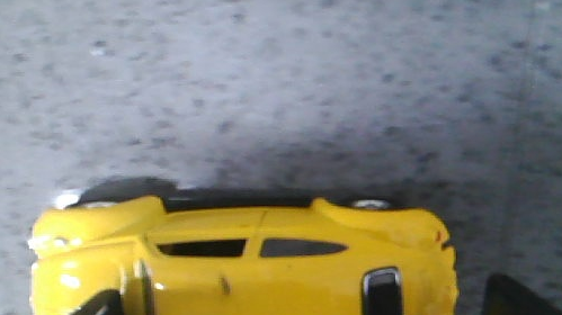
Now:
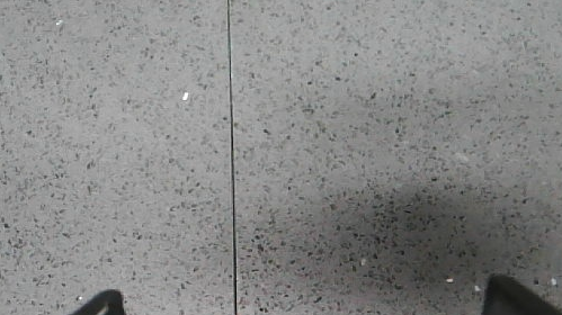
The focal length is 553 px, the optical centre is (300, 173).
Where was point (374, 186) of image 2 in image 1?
out of view
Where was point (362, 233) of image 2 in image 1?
out of view
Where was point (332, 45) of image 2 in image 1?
out of view
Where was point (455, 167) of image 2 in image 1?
out of view
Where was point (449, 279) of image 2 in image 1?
out of view
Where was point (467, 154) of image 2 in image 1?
out of view
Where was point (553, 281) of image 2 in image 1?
out of view
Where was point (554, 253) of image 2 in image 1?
out of view
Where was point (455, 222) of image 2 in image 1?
out of view
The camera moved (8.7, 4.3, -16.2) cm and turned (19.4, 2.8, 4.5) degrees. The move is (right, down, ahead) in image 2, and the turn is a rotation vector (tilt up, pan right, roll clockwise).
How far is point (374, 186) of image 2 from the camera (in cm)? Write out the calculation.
Match in image 1: out of view, so can't triangulate
Estimated depth: about 30.0 cm
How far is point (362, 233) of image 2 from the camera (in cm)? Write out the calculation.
Match in image 1: out of view, so can't triangulate
Estimated depth: about 29.5 cm
